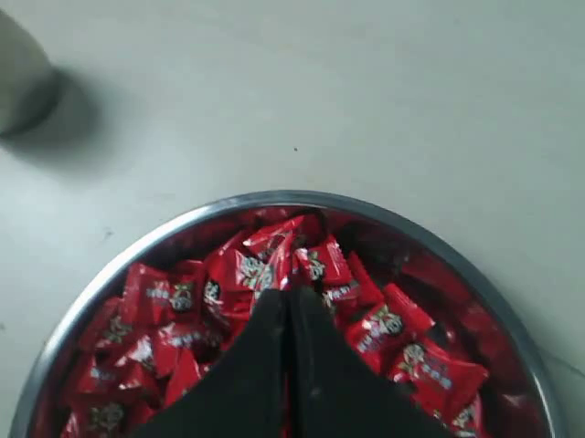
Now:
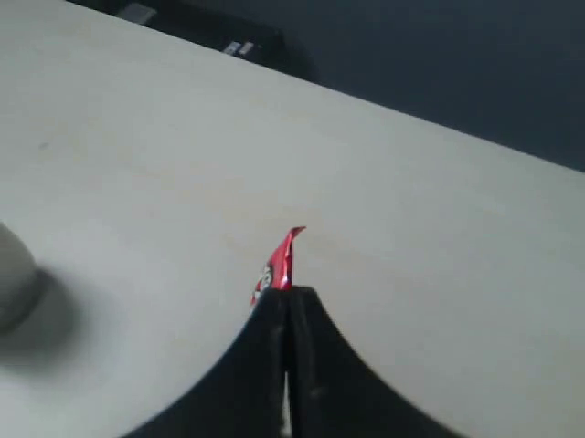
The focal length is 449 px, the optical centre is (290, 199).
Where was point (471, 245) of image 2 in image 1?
[534, 17]
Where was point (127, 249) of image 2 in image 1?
[141, 47]
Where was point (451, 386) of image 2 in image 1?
[494, 166]
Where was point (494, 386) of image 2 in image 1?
[545, 164]
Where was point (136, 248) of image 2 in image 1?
[150, 45]
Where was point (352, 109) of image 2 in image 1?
out of view
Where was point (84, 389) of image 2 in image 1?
[113, 179]
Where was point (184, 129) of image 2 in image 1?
out of view
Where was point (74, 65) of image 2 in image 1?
out of view
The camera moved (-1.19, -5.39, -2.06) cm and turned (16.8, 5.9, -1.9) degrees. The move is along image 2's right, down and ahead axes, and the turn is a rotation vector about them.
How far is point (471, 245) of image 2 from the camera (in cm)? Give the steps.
Same point in image 1: (534, 17)
Lens distortion: small
With the camera's turn undone = (534, 17) rotated by (-16.8, -5.9, 1.9) degrees = (467, 169)
Shift in y = 169 - 245 = -76 px
Pixels from centre = 169 - 199 = -30 px
Depth = (focal length * move down - pixels from centre * move ahead) / shift = (449 * (-5.39) - (-30) * (-2.06)) / (-76) = (-2420.11 - 61.8) / (-76) = -2481.91 / (-76) = 32.7 cm
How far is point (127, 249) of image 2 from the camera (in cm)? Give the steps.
Same point in image 1: (141, 47)
Lens distortion: small
With the camera's turn undone = (141, 47) rotated by (-16.8, -5.9, 1.9) degrees = (100, 176)
Shift in y = 176 - 249 = -73 px
Pixels from centre = 176 - 199 = -23 px
Depth = (focal length * move down - pixels from centre * move ahead) / shift = (449 * (-5.39) - (-23) * (-2.06)) / (-73) = (-2420.11 - 47.38) / (-73) = -2467.49 / (-73) = 33.8 cm
